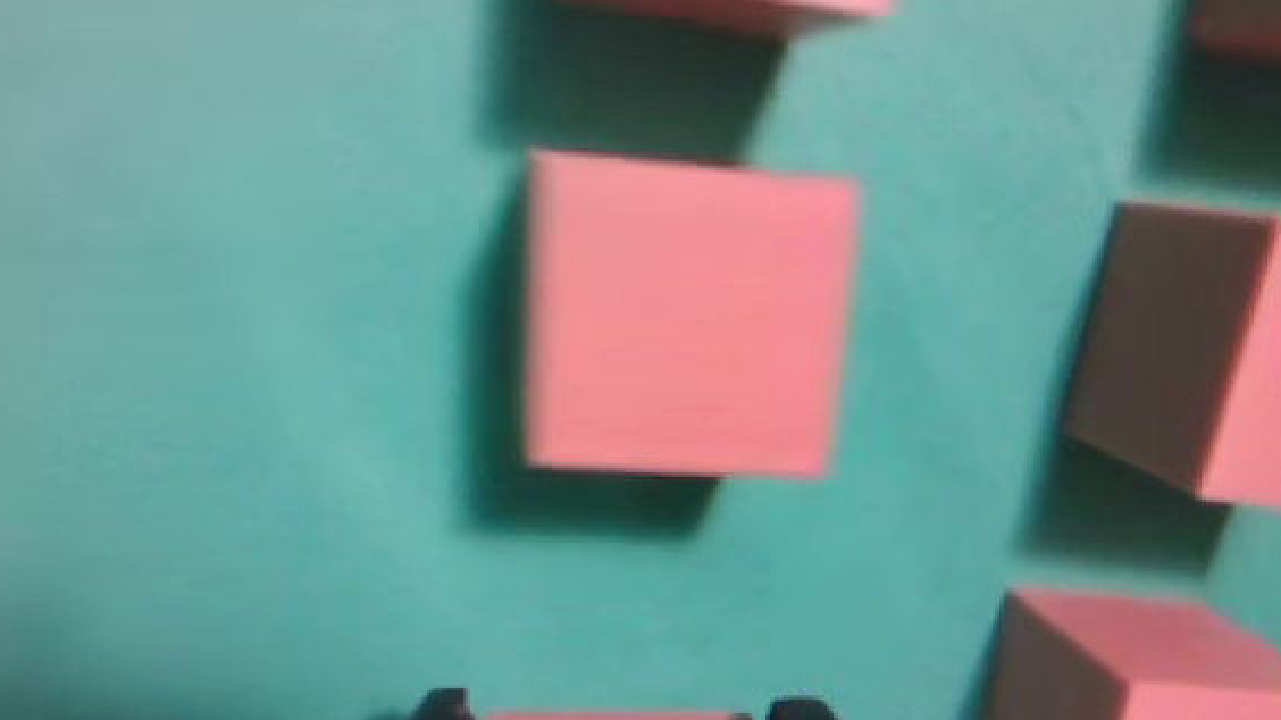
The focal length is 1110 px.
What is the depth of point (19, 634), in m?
0.140
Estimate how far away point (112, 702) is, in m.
0.145
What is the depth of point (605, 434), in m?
0.117
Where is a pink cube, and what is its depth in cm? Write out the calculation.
Pixel: (687, 285)
Endpoints: (529, 309), (849, 325)
Apparent size = sqrt((849 - 529)^2 + (325 - 309)^2) = 320 px
Physical size ≈ 3.3 cm
Depth = focal length * physical size / apparent size = 1110 * 3.3 / 320 = 11.4 cm
